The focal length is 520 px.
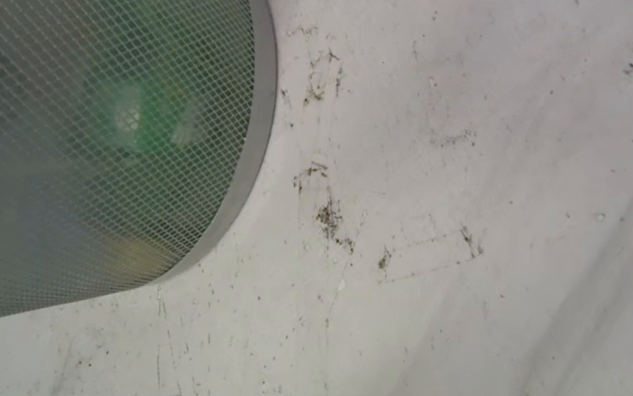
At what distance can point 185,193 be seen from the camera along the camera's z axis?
26.8 cm

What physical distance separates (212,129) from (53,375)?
22.6 centimetres

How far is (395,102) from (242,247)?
11.5cm

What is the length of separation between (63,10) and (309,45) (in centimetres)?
11.5

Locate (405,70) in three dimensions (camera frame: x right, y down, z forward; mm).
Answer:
(43, -57, 240)

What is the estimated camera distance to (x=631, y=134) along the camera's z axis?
0.18 metres

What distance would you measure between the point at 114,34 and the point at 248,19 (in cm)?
7.7

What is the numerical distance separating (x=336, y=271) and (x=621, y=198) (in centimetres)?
13.6

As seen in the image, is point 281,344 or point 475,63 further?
point 281,344

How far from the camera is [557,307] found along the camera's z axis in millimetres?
195

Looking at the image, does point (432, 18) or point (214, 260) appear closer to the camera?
point (432, 18)

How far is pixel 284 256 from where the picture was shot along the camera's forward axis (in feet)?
0.93

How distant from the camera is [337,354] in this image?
0.26m

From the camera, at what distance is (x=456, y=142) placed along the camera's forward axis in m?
0.22

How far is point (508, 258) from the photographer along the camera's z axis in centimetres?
20.8

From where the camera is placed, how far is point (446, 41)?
0.23 meters

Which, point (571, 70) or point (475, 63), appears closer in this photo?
point (571, 70)

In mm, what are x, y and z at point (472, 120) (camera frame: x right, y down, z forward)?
(70, -32, 219)

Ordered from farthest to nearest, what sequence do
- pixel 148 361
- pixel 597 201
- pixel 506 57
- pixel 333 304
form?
pixel 148 361
pixel 333 304
pixel 506 57
pixel 597 201

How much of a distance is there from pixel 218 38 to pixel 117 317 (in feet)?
0.61

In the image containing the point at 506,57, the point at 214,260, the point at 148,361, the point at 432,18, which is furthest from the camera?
the point at 148,361

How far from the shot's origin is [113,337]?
14.29 inches

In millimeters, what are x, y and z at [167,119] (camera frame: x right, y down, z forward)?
(-63, -34, 247)
